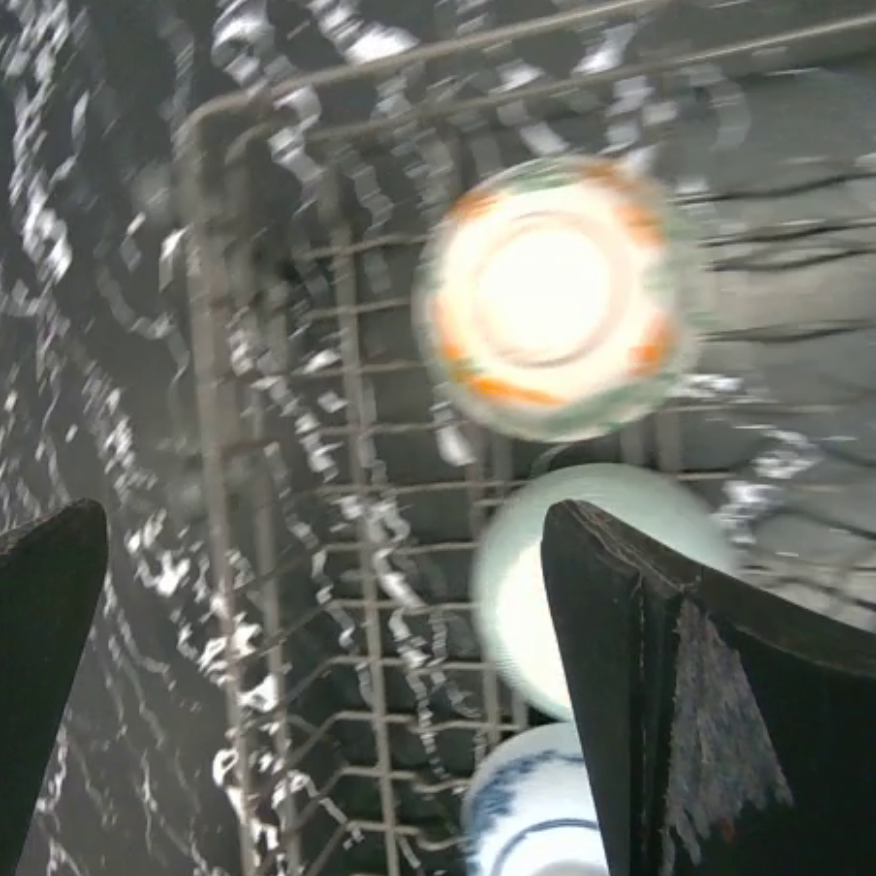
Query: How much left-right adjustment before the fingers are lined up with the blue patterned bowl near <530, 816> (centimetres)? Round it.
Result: Right 7 cm
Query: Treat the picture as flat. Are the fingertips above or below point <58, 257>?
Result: Below
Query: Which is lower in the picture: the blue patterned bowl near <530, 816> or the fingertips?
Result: The blue patterned bowl near <530, 816>
